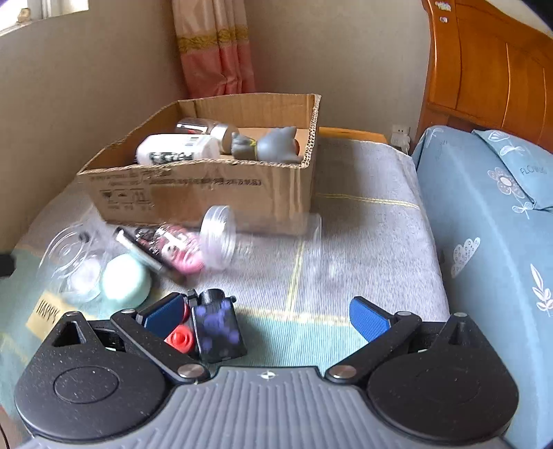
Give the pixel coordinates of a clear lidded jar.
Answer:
[242, 235]

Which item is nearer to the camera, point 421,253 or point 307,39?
point 421,253

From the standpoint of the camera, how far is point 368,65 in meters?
0.82

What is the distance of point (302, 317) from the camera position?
0.615 ft

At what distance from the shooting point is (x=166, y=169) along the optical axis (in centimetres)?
20.5

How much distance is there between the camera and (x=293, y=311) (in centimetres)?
19.2

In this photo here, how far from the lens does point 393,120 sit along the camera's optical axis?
3.166 ft

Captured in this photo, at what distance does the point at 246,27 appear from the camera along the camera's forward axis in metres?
0.67

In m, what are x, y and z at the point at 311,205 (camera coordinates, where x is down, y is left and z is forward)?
(-0.035, -0.047, 0.276)

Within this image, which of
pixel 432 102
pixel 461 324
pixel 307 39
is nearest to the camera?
pixel 461 324

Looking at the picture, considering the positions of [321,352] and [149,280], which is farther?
[149,280]

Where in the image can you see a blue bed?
(490, 214)

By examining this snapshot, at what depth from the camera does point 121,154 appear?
29.2cm

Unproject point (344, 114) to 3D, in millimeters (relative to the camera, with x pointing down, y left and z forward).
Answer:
(-539, -336, 1010)

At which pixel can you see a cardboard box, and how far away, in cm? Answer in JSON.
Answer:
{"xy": [207, 193], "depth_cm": 21.8}

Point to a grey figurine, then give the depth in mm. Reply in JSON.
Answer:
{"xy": [269, 146], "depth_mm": 259}

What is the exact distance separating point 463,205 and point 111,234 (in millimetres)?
732

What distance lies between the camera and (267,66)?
36.13 inches

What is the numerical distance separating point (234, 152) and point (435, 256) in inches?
9.24

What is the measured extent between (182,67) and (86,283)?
0.79 meters

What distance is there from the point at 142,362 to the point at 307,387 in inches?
1.67
